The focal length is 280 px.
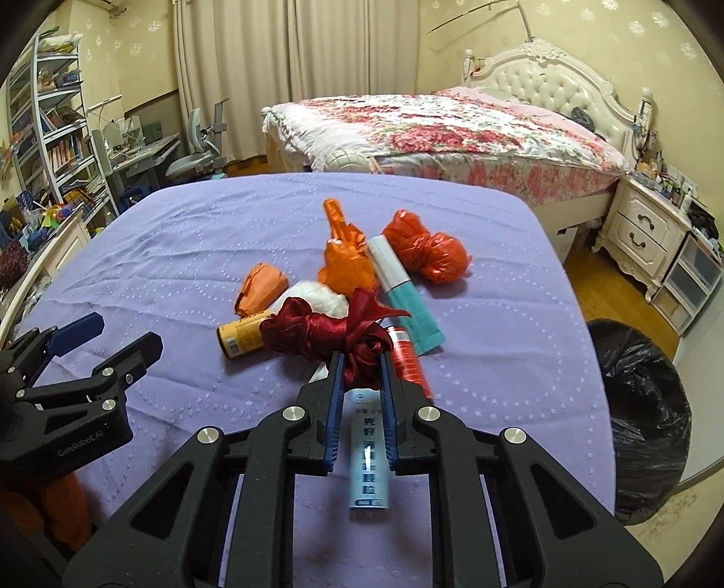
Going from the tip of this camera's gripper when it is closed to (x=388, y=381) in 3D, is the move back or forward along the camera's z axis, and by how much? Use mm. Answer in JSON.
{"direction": "back", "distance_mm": 31}

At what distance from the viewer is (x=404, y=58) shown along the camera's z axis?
7.280 feet

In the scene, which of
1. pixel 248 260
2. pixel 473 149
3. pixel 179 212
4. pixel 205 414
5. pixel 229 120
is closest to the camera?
pixel 205 414

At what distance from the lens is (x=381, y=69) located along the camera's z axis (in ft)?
7.36

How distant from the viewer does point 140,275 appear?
0.25m

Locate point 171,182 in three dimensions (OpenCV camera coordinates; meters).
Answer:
(-1.574, -0.901, 1.768)

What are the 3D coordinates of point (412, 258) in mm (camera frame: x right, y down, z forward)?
(40, -26, 221)

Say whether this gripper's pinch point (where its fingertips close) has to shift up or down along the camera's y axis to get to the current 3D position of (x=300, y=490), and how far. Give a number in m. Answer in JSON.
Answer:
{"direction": "down", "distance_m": 0.068}

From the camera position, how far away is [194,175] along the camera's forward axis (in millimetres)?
1730

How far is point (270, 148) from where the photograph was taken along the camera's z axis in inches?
71.49

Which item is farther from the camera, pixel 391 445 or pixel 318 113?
pixel 318 113

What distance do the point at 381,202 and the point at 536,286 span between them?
208mm

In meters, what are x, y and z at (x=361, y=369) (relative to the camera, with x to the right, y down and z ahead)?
(-0.001, 0.033, 0.115)

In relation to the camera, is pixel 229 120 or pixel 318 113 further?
pixel 229 120

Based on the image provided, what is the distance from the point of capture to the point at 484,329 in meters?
0.19

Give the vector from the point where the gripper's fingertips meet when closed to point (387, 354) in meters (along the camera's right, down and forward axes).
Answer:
(0.009, -0.010, -0.014)

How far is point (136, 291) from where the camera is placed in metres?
0.23

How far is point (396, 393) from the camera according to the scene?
90mm

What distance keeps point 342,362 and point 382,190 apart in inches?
12.00

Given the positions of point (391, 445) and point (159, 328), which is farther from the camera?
point (159, 328)

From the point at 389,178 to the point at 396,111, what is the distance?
0.79 metres

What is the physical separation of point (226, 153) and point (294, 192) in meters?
2.61

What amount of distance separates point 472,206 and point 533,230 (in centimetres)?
8.4

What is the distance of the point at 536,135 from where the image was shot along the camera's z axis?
87.4 centimetres

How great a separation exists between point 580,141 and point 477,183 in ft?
3.06

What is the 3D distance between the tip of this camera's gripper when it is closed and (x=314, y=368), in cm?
5.7

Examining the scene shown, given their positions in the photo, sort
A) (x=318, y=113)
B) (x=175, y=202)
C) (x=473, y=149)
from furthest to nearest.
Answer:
(x=318, y=113)
(x=473, y=149)
(x=175, y=202)
